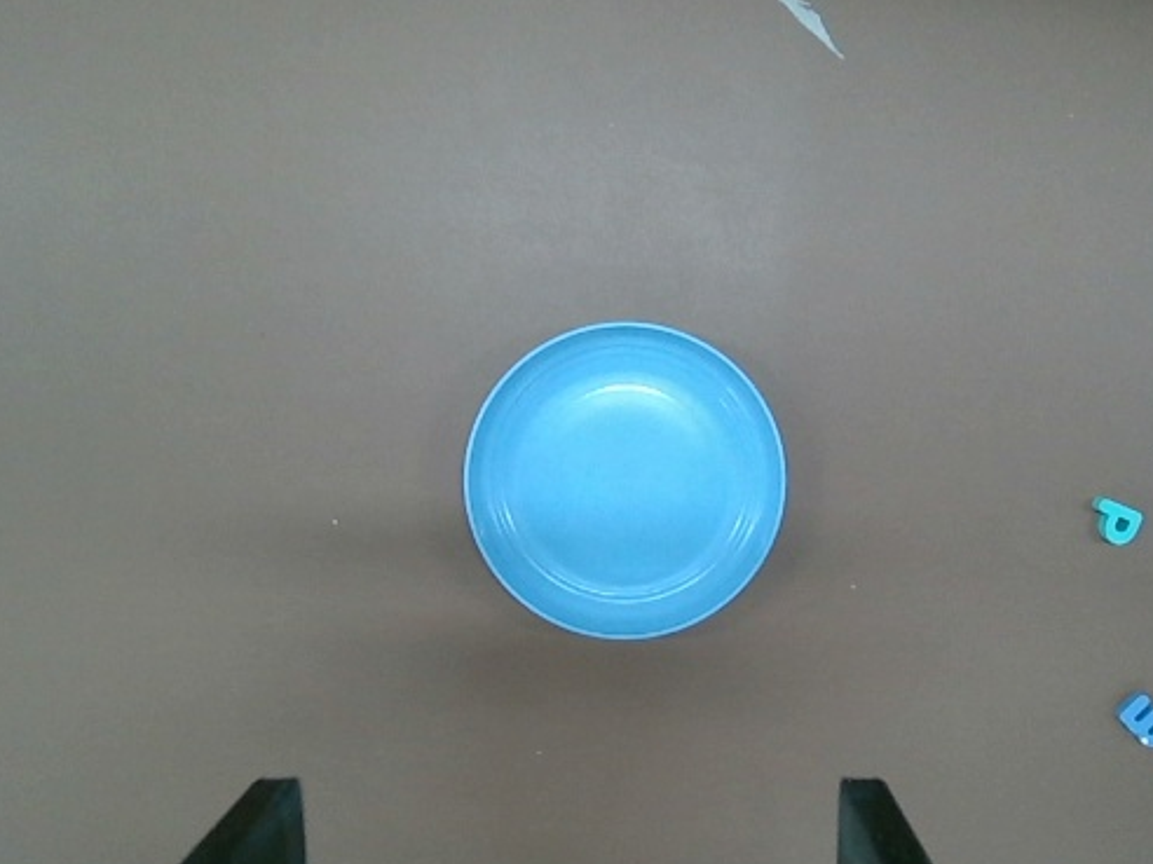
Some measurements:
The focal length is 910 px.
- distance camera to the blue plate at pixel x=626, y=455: 58 centimeters
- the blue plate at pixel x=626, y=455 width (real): 20 centimeters
